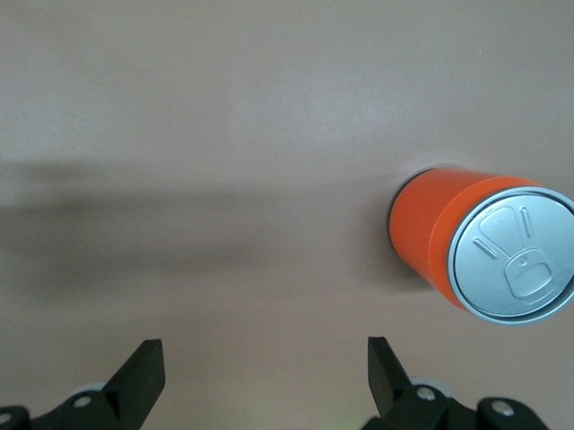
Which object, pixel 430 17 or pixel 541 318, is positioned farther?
pixel 430 17

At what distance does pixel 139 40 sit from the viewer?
20.83 inches

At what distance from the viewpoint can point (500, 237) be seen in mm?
389

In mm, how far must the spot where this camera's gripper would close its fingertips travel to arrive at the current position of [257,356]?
524

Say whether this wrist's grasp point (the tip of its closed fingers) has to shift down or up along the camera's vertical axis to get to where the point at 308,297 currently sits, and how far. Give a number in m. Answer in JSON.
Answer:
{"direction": "down", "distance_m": 0.086}

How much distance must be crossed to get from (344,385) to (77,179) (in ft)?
1.987

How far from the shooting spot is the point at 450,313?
0.631m

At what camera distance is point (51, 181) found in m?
0.573

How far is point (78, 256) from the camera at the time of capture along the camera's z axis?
0.601 m

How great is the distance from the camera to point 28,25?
52.3cm

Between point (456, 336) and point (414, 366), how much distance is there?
9.6 centimetres

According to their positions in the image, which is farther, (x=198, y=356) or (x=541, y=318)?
(x=198, y=356)

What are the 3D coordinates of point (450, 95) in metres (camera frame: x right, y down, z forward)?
(0.258, -0.194, 0.551)

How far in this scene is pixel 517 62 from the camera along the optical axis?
21.33 inches

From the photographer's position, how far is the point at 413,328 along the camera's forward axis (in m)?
0.637

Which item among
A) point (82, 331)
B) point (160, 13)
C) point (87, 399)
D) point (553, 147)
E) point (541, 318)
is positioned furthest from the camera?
point (82, 331)

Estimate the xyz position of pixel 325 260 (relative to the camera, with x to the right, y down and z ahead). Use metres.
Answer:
(0.063, 0.077, 0.607)

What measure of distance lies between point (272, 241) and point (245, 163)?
140 mm

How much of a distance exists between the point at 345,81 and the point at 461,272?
1.092ft

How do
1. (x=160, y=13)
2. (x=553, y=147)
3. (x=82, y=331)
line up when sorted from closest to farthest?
(x=160, y=13)
(x=553, y=147)
(x=82, y=331)

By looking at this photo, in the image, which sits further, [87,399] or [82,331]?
[82,331]

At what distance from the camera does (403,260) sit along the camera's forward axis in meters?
0.609

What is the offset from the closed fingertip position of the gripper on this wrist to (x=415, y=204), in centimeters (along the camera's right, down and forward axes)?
(19.3, -7.7, 33.6)

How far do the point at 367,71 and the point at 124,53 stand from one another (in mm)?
379

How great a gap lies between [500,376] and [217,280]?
56.9 centimetres

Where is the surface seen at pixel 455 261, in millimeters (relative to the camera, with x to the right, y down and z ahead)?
(190, 51, 396)

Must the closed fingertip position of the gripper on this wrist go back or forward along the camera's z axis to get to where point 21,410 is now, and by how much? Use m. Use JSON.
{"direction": "back", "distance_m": 0.046}
